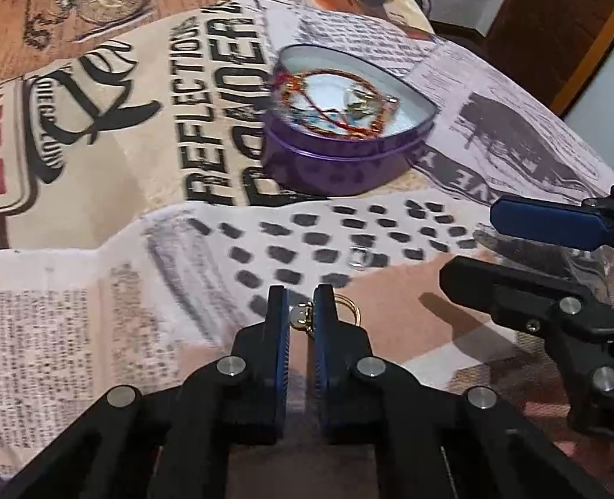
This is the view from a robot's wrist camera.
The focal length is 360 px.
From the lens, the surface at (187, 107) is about 0.18 m away.
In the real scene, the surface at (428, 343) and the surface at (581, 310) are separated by 0.06 m, point to point.
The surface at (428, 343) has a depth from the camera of 0.13 m.
